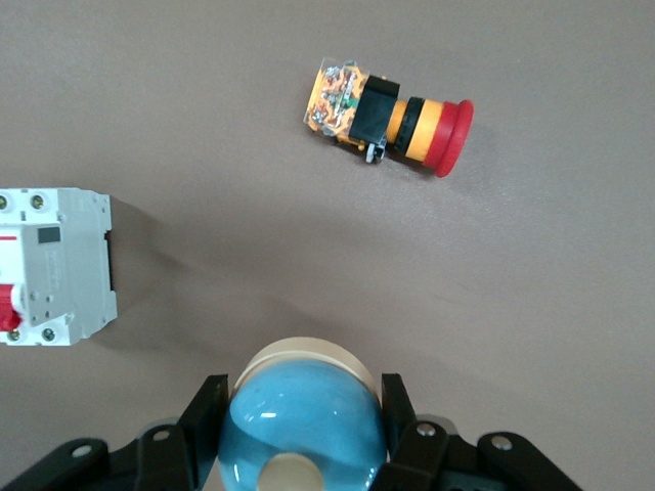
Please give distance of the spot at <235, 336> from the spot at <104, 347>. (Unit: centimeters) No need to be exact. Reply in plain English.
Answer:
Straight-line distance, the spot at <235, 336> to the spot at <104, 347>: 8 cm.
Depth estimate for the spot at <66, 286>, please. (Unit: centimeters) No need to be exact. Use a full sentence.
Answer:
Seen from the camera, the spot at <66, 286> lies at a depth of 19 cm.
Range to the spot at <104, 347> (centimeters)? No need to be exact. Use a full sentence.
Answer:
From where the picture was taken, the spot at <104, 347> is about 24 cm away.
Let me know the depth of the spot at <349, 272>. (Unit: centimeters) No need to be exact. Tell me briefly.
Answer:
The spot at <349, 272> sits 22 cm from the camera.
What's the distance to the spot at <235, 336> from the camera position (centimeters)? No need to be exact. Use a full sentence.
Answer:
The distance between the lens and the spot at <235, 336> is 23 cm.
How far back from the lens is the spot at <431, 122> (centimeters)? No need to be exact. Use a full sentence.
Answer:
In camera coordinates, the spot at <431, 122> has a depth of 18 cm.
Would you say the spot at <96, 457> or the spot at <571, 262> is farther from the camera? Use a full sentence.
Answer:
Out of the spot at <96, 457> and the spot at <571, 262>, the one further from the camera is the spot at <571, 262>.
